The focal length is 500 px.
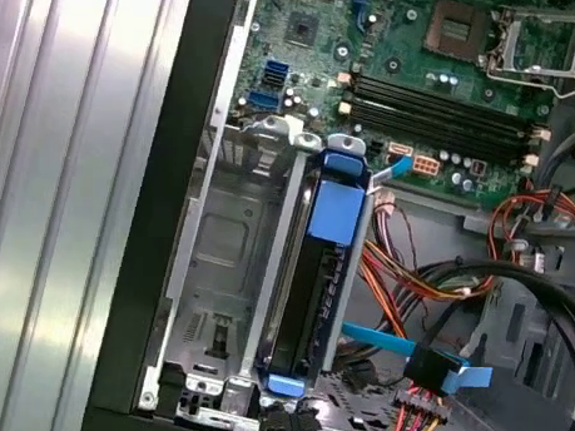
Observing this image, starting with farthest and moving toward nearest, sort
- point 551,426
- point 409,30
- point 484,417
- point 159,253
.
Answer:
point 409,30 → point 484,417 → point 551,426 → point 159,253

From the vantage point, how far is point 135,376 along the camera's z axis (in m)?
0.202

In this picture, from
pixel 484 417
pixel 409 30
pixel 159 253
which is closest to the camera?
pixel 159 253

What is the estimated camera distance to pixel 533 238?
358mm

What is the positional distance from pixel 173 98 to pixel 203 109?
0.043 feet

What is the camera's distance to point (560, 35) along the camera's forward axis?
1.273 ft

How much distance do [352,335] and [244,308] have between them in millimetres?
120

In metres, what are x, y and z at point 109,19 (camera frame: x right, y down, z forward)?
(-0.135, -0.148, 0.373)

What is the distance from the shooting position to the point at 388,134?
37.5 centimetres

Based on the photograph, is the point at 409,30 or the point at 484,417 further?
the point at 409,30

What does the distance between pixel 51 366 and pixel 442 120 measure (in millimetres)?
348

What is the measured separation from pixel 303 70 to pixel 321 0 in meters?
0.053

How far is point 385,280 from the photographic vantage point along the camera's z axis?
33.9cm

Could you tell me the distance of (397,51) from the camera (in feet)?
1.236

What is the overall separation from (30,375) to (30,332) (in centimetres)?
3.3

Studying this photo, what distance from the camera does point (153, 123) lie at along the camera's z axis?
375mm

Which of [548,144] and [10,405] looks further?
[548,144]

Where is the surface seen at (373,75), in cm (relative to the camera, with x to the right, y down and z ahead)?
(6.1, -10.0, 36.7)

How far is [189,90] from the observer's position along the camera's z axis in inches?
8.12

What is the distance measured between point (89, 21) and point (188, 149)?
9.08 inches

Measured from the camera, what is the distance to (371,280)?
0.321 m

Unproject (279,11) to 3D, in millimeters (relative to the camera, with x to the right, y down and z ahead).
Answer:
(-6, -147, 367)

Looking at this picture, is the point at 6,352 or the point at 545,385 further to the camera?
the point at 6,352
